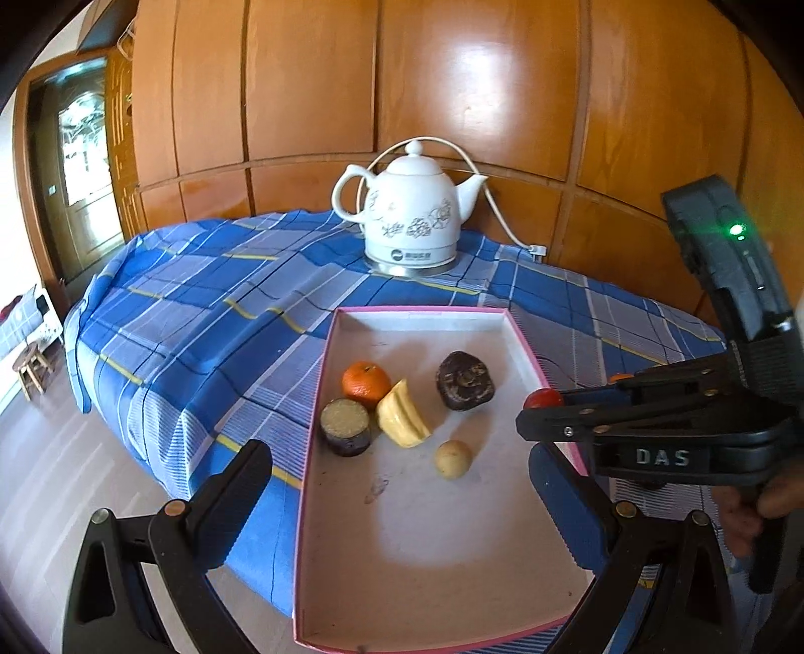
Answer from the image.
if the fingers only open to 11 centimeters, is the dark wrinkled fruit seen at x=465, y=382 too wide for them? (yes/no) -> no
Is the dark wrinkled fruit seen at x=465, y=382 closer to the camera or farther from it than the pink-rimmed tray seen at x=408, y=559? -> farther
To move the pink-rimmed tray seen at x=408, y=559 onto the spot where the white kettle seen at x=414, y=214 is, which way and how far in camera left/right, up/down and forward/back? (in cm) -> right by 1.5 centimeters, up by 31.4 centimeters and forward by 22.9 centimeters
If someone dragged the small yellow fruit seen at x=453, y=455 to the white kettle, would that drag bring the object closer to the camera or farther from it? -> farther
